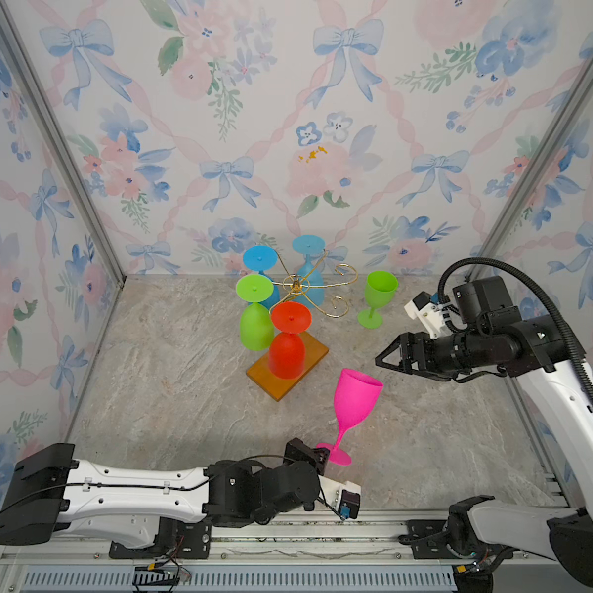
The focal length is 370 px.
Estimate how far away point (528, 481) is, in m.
0.835
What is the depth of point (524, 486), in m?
0.830
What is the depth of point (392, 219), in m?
1.100
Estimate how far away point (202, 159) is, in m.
0.957
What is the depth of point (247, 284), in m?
0.735
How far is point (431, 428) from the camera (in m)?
0.911
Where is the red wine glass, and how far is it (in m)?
(288, 319), 0.693 m
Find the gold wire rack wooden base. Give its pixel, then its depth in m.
(302, 282), 0.783 m
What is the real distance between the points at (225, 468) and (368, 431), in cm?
48.8
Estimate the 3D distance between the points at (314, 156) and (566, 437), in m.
0.799
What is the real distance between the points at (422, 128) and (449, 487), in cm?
84.9
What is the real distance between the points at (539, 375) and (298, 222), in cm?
79.8
